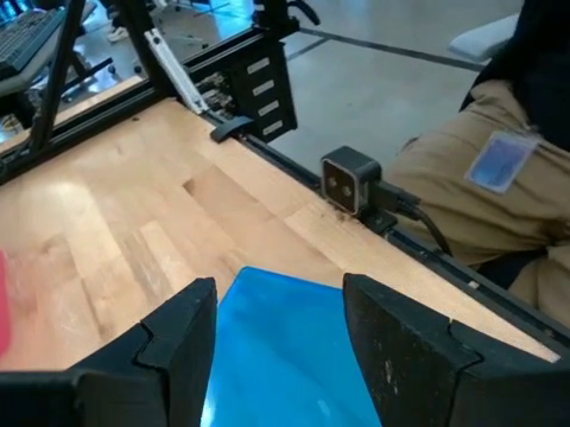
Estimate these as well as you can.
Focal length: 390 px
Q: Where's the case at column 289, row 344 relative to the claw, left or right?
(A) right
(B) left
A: A
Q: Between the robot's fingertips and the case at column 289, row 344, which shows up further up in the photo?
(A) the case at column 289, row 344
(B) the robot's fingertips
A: B
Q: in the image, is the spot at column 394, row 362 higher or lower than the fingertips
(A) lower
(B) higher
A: A
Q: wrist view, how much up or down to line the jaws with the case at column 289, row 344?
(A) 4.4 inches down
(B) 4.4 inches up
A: A
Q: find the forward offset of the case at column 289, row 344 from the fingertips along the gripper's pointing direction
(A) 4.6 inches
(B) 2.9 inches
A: A
